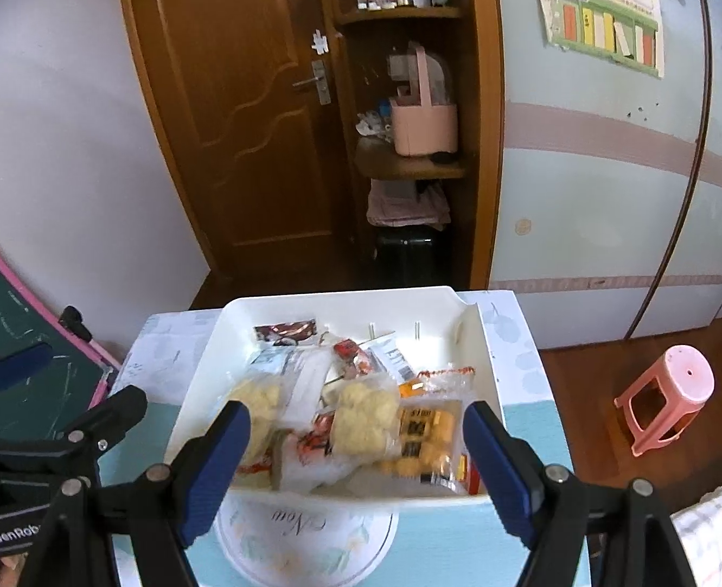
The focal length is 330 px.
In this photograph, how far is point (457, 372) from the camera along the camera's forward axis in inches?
13.15

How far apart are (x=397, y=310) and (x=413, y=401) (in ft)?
0.437

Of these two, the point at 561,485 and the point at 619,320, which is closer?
the point at 561,485

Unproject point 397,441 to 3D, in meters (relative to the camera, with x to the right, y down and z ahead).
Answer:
(0.031, 0.125, 0.259)

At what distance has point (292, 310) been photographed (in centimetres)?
42.3

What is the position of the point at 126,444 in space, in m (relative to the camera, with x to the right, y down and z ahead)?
(-0.340, 0.212, 0.353)

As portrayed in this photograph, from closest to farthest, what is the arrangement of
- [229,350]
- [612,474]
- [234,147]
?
[229,350] → [612,474] → [234,147]

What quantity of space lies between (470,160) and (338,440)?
0.740 meters

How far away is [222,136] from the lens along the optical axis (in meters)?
1.278

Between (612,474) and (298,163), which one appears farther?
(298,163)

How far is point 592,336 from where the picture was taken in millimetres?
1104

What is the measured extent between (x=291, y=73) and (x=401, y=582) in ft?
4.879

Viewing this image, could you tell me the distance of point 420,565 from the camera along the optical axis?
23.1 cm

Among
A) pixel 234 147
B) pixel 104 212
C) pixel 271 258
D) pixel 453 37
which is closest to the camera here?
pixel 453 37

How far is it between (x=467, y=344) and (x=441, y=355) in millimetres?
47

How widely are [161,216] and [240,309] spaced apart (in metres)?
1.240

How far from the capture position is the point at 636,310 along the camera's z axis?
0.999 m

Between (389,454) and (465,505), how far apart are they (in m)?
0.111

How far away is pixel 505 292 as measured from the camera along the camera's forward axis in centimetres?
49.4

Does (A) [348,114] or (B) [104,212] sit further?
(A) [348,114]

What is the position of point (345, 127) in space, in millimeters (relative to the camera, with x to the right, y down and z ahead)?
(-62, -682, 1238)

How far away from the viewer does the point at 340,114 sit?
1.206 metres

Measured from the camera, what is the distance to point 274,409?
30.6 cm
